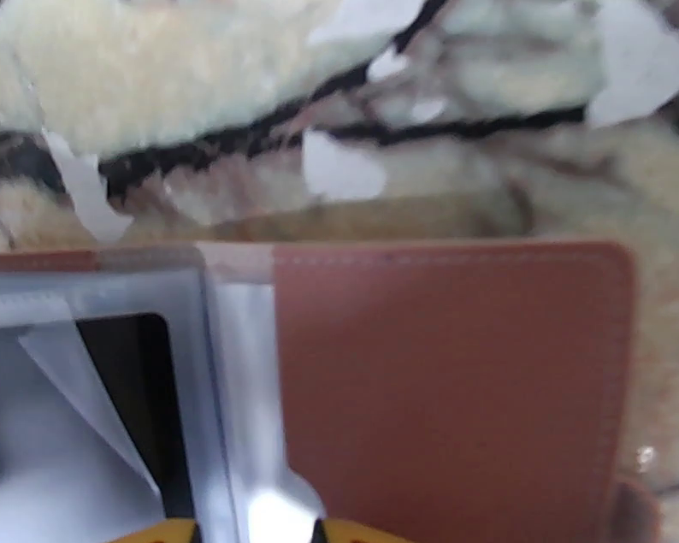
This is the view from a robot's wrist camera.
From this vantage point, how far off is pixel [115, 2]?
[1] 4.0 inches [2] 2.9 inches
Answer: [1] 4.0 inches
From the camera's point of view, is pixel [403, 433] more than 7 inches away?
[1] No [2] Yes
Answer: [1] No
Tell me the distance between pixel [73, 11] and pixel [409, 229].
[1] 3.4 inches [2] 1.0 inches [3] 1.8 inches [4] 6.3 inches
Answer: [1] 3.4 inches
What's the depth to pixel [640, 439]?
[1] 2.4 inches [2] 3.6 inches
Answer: [2] 3.6 inches
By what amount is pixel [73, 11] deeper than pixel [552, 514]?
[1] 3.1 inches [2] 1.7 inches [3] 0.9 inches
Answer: [3] 0.9 inches
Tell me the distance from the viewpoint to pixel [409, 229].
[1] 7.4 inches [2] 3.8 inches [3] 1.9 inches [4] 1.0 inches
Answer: [2] 3.8 inches
